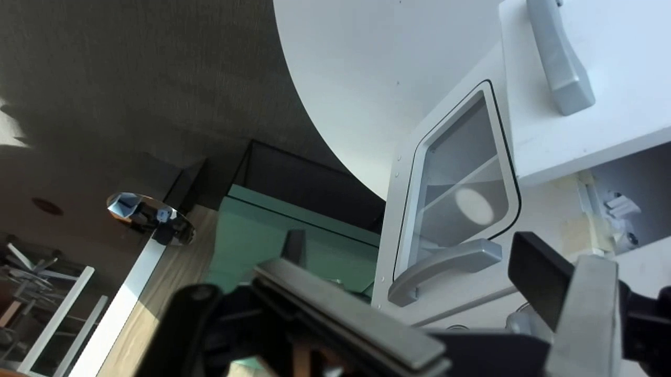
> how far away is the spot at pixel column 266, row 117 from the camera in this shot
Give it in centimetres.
170 cm
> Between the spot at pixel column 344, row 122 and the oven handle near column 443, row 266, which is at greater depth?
the spot at pixel column 344, row 122
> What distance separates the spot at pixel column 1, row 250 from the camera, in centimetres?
374 cm
